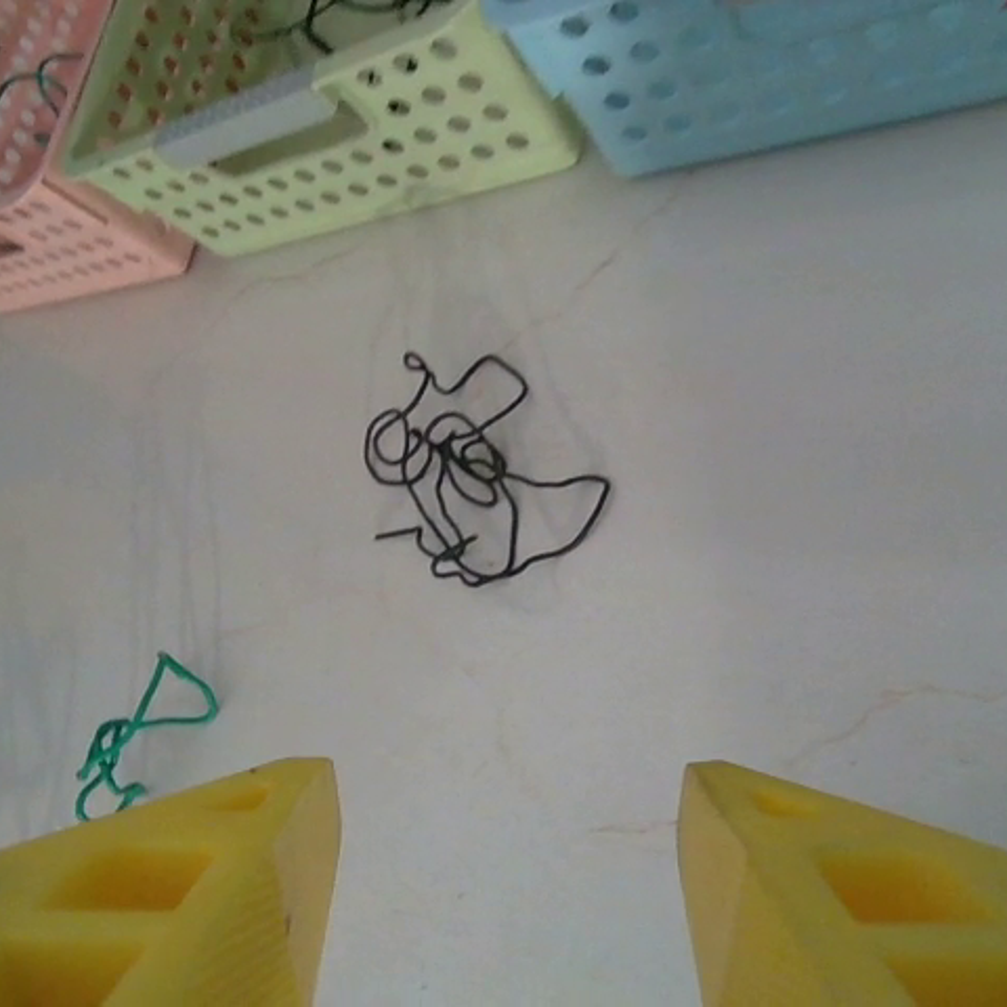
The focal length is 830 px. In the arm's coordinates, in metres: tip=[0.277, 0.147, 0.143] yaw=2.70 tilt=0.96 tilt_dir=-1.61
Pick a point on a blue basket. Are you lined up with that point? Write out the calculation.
Blue basket: at (676, 82)
Going straight down, the gripper lands at: (770, 823)
Offset right in the image ≈ 0.006 m (measured in the arm's xy plane; from this camera angle, the point appears left of the landing spot)
Offset up in the image ≈ 0.196 m
Image right, in the arm's axes = (cos(yaw), sin(yaw)) = (cos(2.70), sin(2.70)) = (-0.904, 0.427)
Image up, in the arm's axes = (-sin(yaw), cos(yaw)) = (-0.427, -0.904)
Move = offset right * image right + offset up * image up = 0.006 * (-0.904, 0.427) + 0.196 * (-0.427, -0.904) = (-0.089, -0.175) m
Goal = tip + move = (0.277, 0.147) + (-0.089, -0.175) = (0.188, -0.028) m
Distance to move = sqrt((-0.089)^2 + (-0.175)^2) = 0.196 m
Lined up (within 0.02 m)? 0.196 >= 0.02, so no
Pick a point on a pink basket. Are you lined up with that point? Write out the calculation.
Pink basket: at (43, 240)
Going straight down, the gripper lands at: (770, 823)
Offset right in the image ≈ -0.299 m
Offset up in the image ≈ 0.257 m
Image right, in the arm's axes = (cos(yaw), sin(yaw)) = (cos(2.70), sin(2.70)) = (-0.904, 0.427)
Image up, in the arm's axes = (-sin(yaw), cos(yaw)) = (-0.427, -0.904)
Move = offset right * image right + offset up * image up = -0.299 * (-0.904, 0.427) + 0.257 * (-0.427, -0.904) = (0.161, -0.360) m
Goal = tip + move = (0.277, 0.147) + (0.161, -0.360) = (0.438, -0.213) m
Distance to move = sqrt(0.161^2 + (-0.360)^2) = 0.394 m
Lined up (within 0.02 m)? 0.394 >= 0.02, so no
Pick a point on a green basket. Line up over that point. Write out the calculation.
Green basket: at (359, 124)
Going straight down, the gripper lands at: (770, 823)
Offset right in the image ≈ -0.105 m
Offset up in the image ≈ 0.230 m
Image right, in the arm's axes = (cos(yaw), sin(yaw)) = (cos(2.70), sin(2.70)) = (-0.904, 0.427)
Image up, in the arm's axes = (-sin(yaw), cos(yaw)) = (-0.427, -0.904)
Move = offset right * image right + offset up * image up = -0.105 * (-0.904, 0.427) + 0.230 * (-0.427, -0.904) = (-0.003, -0.253) m
Goal = tip + move = (0.277, 0.147) + (-0.003, -0.253) = (0.274, -0.106) m
Distance to move = sqrt((-0.003)^2 + (-0.253)^2) = 0.253 m
Lined up before the move (within 0.02 m)? 0.253 >= 0.02, so no
